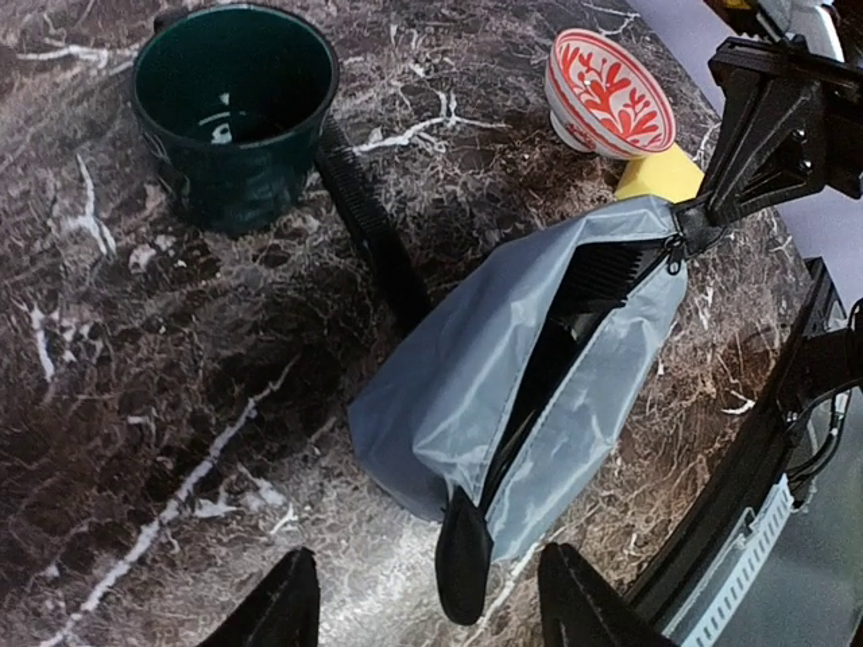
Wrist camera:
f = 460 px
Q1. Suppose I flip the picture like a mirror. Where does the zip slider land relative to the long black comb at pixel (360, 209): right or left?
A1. left

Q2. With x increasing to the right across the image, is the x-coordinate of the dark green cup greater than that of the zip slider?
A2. no

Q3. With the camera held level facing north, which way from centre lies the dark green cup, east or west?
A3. west

